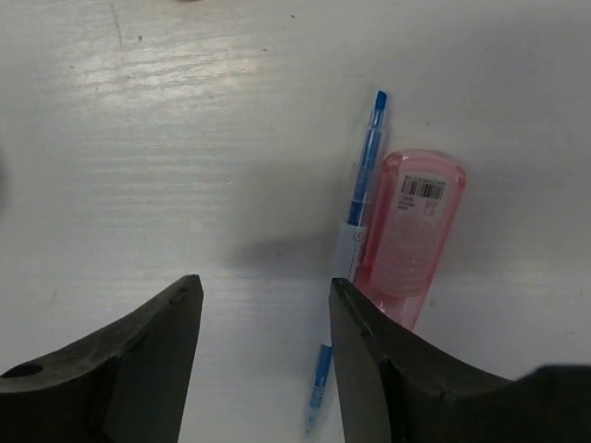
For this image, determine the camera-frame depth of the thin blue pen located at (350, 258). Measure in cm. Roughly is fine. 17 centimetres
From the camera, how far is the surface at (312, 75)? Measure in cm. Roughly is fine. 15 centimetres
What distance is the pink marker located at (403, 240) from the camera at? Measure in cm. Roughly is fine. 16 centimetres
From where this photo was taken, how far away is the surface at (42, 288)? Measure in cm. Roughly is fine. 18 centimetres
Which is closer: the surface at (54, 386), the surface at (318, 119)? the surface at (54, 386)
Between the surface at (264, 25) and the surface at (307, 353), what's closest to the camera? the surface at (264, 25)
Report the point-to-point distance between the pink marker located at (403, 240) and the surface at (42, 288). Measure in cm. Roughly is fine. 14 centimetres
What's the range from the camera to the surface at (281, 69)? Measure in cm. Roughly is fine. 15 centimetres
